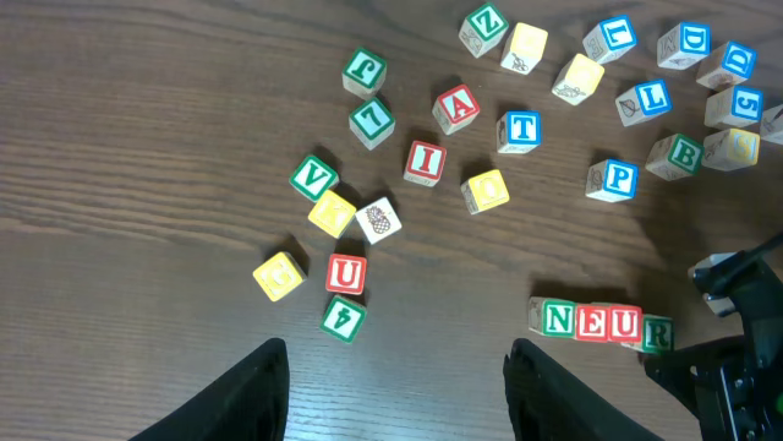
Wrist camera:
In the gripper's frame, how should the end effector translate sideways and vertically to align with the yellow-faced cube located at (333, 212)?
5.1 cm left, 6.8 cm down
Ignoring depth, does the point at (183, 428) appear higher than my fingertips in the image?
no
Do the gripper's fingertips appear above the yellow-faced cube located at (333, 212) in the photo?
no
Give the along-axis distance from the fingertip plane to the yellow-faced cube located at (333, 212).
23.0 cm
